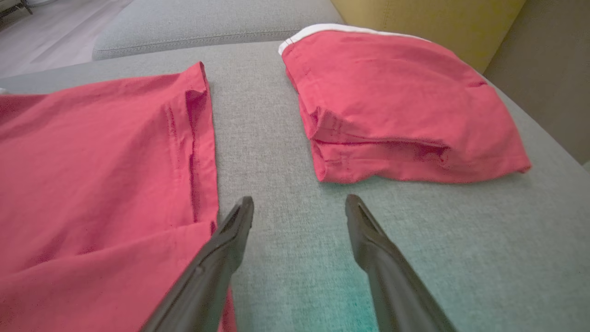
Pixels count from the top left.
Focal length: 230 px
Point (136, 121) and point (75, 279): which one is nearer to the camera?
point (75, 279)
Of the two, point (390, 313) and point (118, 229), which is closest to the camera?
point (390, 313)
How far from the camera would you say point (289, 301) is?
11.4 cm
Range to point (119, 73)?
24.7 cm
Compute the depth of point (224, 94) in camera coordinates.
21.1 cm
how far point (75, 279) from point (224, 94)
17.3 cm
In the actual world, point (390, 313) is how far from point (118, 229)?
14.3 cm
Any idea how far point (289, 301) is from point (119, 73)?
29.9 cm
